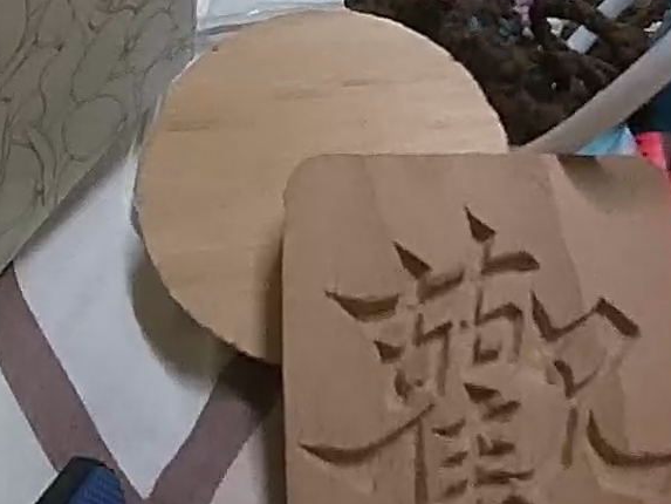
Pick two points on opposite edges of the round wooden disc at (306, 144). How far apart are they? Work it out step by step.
Actual size ~ 6.4 cm
Edge pixels: (162, 279), (422, 37)
Size in the image = sqrt((422 - 162)**2 + (279 - 37)**2) = 355 px
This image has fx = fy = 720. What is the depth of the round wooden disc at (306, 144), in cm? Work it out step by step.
Depth = focal length * actual size / size in the image = 720 * 6.4 / 355 = 13.0 cm
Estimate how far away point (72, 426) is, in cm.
11.3
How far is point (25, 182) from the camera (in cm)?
11.9
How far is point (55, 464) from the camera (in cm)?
10.9
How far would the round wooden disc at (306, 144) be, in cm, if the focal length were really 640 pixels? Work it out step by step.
Depth = focal length * actual size / size in the image = 640 * 6.4 / 355 = 11.5 cm
